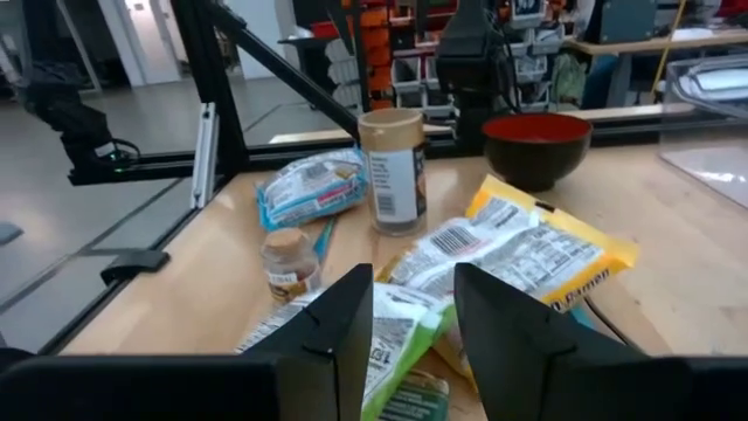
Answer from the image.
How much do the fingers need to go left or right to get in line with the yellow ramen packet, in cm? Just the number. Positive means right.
9.2
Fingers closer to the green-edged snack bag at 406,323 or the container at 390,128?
green-edged snack bag
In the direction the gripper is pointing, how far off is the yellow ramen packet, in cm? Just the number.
13.8
